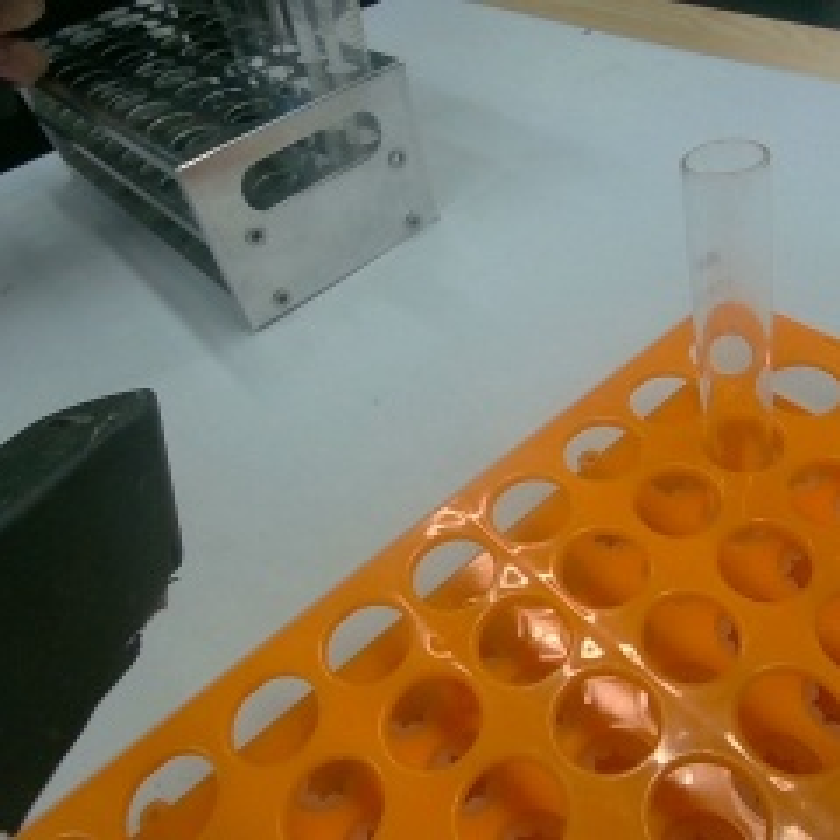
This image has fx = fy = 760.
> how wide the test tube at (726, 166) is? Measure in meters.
0.014 meters
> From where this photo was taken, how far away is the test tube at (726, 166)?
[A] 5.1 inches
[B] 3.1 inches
A
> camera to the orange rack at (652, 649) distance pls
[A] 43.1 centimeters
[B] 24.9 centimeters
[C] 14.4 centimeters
C
